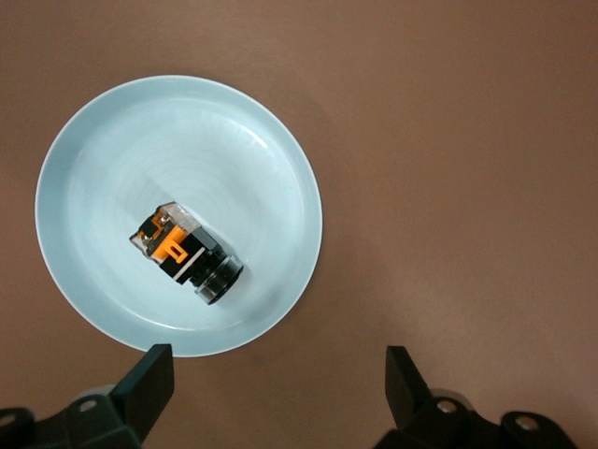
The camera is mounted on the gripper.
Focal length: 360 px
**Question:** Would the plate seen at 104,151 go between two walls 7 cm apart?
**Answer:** nope

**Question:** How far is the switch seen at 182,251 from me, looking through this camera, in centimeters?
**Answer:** 22.1

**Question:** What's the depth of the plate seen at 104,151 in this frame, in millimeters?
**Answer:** 241

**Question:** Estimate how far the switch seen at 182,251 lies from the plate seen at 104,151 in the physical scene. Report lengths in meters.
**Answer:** 0.091

